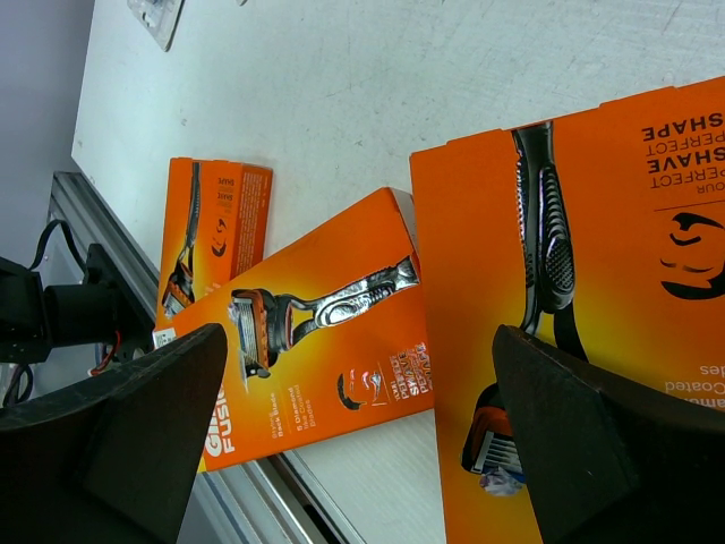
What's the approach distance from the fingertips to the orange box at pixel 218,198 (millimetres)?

Something like 150mm.

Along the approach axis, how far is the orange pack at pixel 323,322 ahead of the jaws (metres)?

0.042m from the fingertips.

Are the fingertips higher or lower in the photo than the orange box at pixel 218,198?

The fingertips are lower in the photo.

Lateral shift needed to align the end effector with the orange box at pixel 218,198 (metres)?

0.094m left.

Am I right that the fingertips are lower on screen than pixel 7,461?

No.

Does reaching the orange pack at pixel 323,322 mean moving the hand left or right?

The orange pack at pixel 323,322? left.

